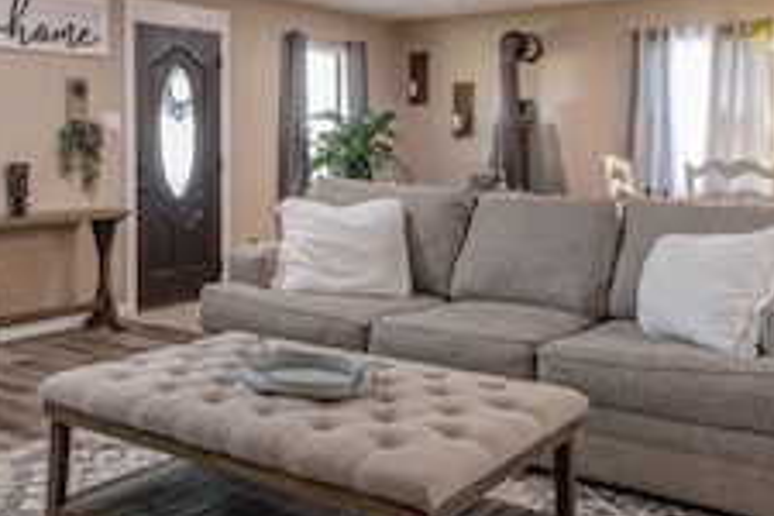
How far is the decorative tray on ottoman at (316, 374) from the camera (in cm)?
251.2
